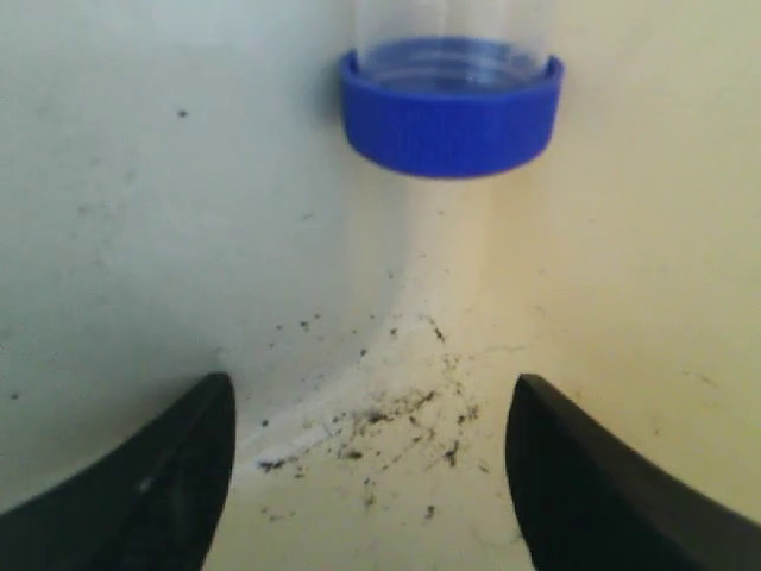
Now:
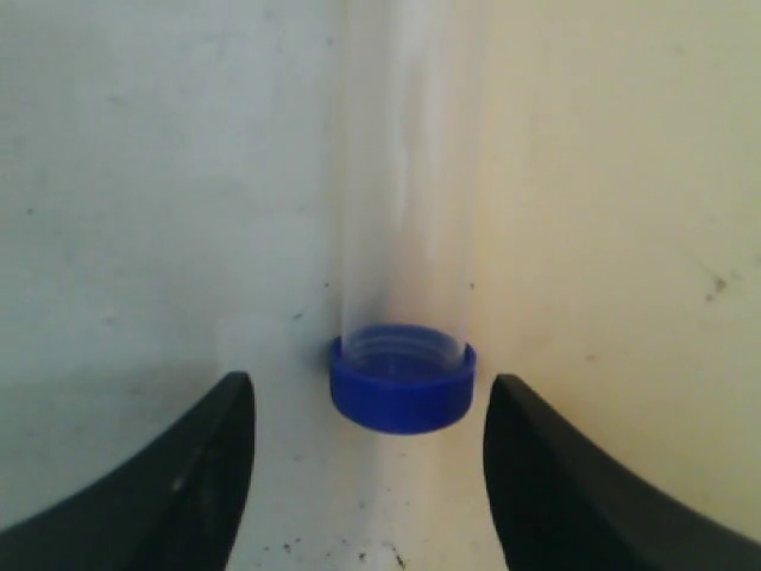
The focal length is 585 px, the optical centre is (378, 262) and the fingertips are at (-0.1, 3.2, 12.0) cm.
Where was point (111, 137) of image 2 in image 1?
out of view
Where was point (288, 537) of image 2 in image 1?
[304, 312]
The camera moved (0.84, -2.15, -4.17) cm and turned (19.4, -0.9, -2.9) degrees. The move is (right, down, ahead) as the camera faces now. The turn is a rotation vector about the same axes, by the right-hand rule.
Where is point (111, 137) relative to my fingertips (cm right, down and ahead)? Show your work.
Same point in image 1: out of view, so can't triangulate
Depth ≈ 10.7 cm
Right of the camera = (x - centre x) × depth / focal length = (111 - 378) × 10.7 / 585 = -4.9 cm
Down from the camera = (y - centre y) × depth / focal length = (137 - 262) × 10.7 / 585 = -2.3 cm
Offset = (right, down, depth) - fingertips = (-4.9, -2.3, 10.7) - (-0.1, 3.2, 12.0) = (-4.8, -5.5, -1.3) cm
Would the fingertips close on that exact spot? no
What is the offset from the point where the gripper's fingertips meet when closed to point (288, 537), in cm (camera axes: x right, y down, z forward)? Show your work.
Same point in image 1: (304, 312)
Lens distortion: small, but the point shifts too little to triangulate reliably
Depth ≈ 15.2 cm
Right of the camera = (x - centre x) × depth / focal length = (288 - 378) × 15.2 / 585 = -2.3 cm
Down from the camera = (y - centre y) × depth / focal length = (537 - 262) × 15.2 / 585 = 7.1 cm
Offset = (right, down, depth) - fingertips = (-2.3, 7.1, 15.2) - (-0.1, 3.2, 12.0) = (-2.2, 3.9, 3.2) cm
Would the fingertips close on that exact spot? no
